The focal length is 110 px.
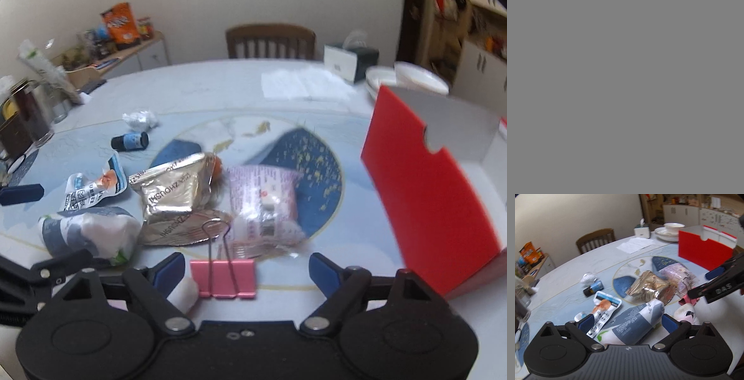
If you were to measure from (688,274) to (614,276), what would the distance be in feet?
0.763

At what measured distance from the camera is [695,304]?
216 millimetres

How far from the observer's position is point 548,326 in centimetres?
7.3

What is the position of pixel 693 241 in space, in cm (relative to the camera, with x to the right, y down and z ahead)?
(22.0, -16.3, 28.8)

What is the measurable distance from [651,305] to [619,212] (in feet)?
4.441

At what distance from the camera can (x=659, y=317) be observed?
0.498 feet

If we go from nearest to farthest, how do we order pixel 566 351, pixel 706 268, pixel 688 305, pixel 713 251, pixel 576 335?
1. pixel 566 351
2. pixel 576 335
3. pixel 688 305
4. pixel 713 251
5. pixel 706 268

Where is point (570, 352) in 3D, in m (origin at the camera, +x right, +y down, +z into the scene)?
(-0.034, 0.037, 0.048)

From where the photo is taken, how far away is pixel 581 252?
1125mm

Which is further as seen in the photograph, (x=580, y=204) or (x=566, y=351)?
(x=580, y=204)

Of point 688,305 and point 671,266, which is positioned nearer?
point 688,305

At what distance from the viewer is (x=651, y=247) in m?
0.484

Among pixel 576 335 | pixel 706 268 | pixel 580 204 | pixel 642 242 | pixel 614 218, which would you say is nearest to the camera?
pixel 576 335

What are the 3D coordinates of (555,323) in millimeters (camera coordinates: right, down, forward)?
(-212, 100, 250)

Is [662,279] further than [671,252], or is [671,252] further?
[671,252]

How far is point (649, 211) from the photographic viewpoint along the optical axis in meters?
2.502

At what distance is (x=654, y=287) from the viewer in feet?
0.734

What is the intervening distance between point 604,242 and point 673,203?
2.133 m

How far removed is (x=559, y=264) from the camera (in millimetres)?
1092

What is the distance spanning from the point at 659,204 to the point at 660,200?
5.13 inches

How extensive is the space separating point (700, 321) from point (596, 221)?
1.314 meters

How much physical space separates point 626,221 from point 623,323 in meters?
1.398

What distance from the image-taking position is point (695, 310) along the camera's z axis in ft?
0.673
